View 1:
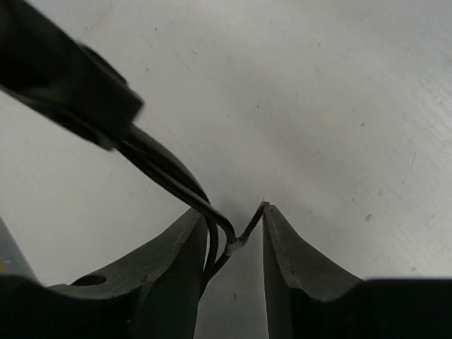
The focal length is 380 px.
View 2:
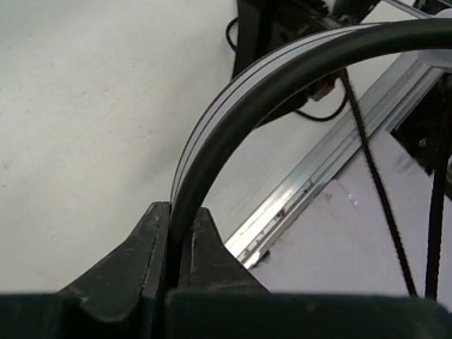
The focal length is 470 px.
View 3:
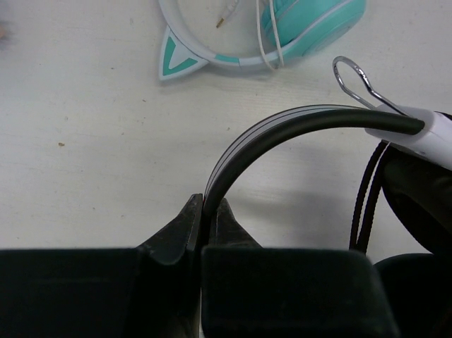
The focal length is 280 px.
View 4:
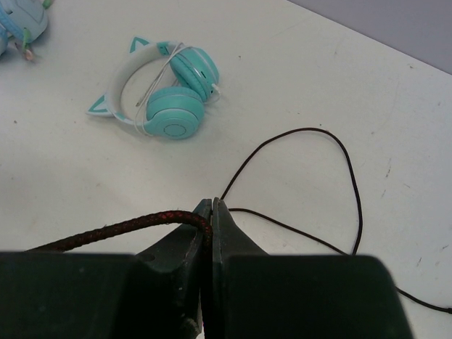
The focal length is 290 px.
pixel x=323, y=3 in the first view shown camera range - 0.182 m
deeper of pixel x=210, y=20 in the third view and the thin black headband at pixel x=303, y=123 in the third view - pixel x=210, y=20 in the third view
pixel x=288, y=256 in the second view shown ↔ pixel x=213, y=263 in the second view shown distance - 0.412 m
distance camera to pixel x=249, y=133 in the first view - 0.175 m
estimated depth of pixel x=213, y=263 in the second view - 0.096 m
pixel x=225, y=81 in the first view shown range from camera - 0.184 m
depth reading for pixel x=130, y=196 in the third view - 0.312 m
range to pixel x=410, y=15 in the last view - 0.463 m
